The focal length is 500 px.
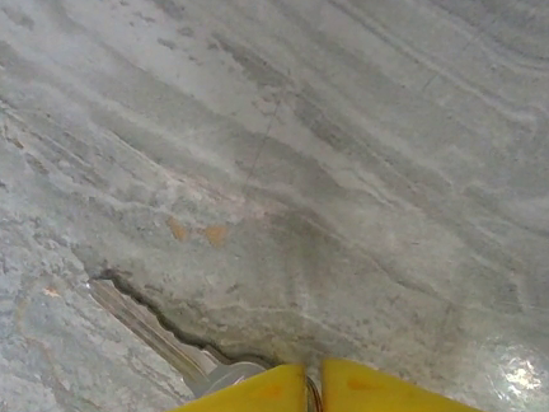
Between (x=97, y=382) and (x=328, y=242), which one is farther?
(x=97, y=382)

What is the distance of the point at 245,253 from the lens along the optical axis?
9.5 centimetres

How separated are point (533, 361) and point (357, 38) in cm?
6.4

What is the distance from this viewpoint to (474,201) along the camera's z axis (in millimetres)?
79

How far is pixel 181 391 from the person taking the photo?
0.368 feet

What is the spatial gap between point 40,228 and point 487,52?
0.303 feet

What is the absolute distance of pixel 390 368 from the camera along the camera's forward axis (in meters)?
0.094

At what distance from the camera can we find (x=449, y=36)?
72 mm

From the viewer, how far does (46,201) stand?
0.342 ft

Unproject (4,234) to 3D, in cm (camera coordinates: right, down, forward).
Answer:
(-5.8, 0.6, 11.1)

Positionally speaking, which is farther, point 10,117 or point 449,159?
point 10,117

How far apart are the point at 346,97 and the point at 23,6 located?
0.197 ft

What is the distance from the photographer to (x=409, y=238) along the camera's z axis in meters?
0.084

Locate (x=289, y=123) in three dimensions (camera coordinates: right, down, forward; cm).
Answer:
(0.3, -1.4, 8.4)

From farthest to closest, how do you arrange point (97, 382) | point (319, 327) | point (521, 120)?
point (97, 382) → point (319, 327) → point (521, 120)

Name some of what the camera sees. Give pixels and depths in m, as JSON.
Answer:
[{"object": "key", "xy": [145, 327], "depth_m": 0.109}]

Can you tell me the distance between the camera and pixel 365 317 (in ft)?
0.303

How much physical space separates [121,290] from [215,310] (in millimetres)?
21
